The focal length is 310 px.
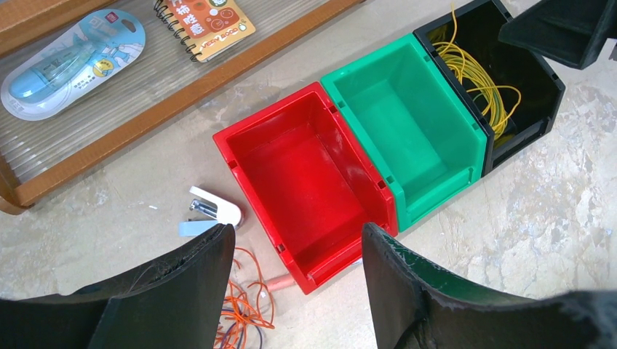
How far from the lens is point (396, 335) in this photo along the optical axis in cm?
9.1

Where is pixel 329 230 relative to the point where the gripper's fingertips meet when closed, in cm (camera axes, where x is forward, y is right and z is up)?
(21.8, 2.6, -3.6)

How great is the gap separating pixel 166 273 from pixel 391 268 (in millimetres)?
64

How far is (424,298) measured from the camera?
69 mm

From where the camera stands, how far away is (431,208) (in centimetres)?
34.7

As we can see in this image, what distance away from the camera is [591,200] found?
0.41m

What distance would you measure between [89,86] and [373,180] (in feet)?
1.09

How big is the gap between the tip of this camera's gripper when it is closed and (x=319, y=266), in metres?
0.18

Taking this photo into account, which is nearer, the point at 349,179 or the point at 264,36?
the point at 349,179

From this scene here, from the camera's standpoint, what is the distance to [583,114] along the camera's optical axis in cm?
43.5

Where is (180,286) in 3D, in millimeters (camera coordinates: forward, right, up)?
(86, -37, -30)

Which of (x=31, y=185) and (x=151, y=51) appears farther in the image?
(x=151, y=51)

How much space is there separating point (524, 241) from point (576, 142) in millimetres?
166

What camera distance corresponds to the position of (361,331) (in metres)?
0.35

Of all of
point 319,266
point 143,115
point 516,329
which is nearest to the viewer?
point 516,329

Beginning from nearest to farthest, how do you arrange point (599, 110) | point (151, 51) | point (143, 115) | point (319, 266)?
1. point (319, 266)
2. point (143, 115)
3. point (151, 51)
4. point (599, 110)

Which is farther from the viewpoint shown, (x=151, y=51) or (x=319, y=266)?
(x=151, y=51)

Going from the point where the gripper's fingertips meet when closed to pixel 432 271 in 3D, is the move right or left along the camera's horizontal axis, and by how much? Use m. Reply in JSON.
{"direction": "right", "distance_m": 0.042}

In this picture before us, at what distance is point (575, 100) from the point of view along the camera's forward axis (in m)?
0.44

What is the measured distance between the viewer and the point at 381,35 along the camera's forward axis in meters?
0.43

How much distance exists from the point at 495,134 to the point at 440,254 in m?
0.17

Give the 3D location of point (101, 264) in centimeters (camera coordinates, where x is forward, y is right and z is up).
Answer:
(33.3, -22.8, -9.3)

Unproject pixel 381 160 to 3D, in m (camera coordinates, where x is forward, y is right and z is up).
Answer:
(0.306, 0.067, 0.017)

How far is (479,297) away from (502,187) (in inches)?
15.58

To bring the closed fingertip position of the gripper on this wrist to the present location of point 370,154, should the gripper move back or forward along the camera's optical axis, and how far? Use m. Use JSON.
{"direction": "forward", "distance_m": 0.157}

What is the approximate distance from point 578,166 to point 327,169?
344mm

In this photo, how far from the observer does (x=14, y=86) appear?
1.066ft
